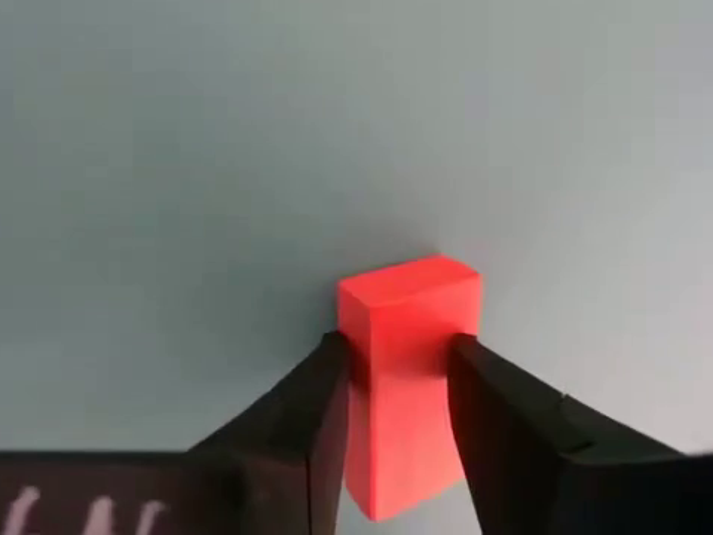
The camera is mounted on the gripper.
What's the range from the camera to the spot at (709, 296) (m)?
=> about 0.150 m
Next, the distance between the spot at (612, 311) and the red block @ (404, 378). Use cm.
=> about 7.1 cm
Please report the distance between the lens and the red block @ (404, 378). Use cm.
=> about 10.0 cm
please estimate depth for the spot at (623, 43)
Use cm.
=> about 10.4 cm
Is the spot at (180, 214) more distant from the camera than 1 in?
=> yes
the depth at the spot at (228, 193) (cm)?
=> about 8.3 cm
